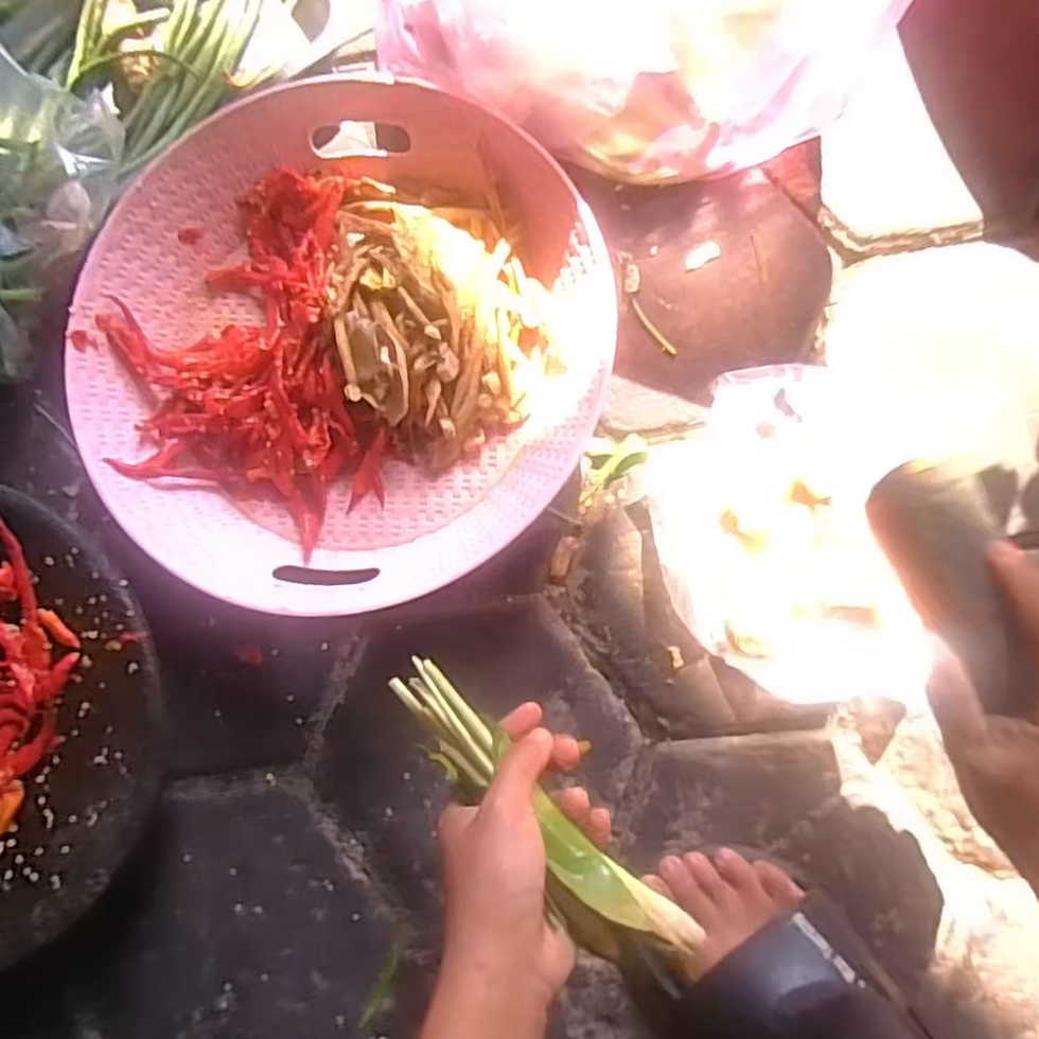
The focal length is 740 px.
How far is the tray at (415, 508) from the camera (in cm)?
48.5
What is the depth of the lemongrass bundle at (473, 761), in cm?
36.0
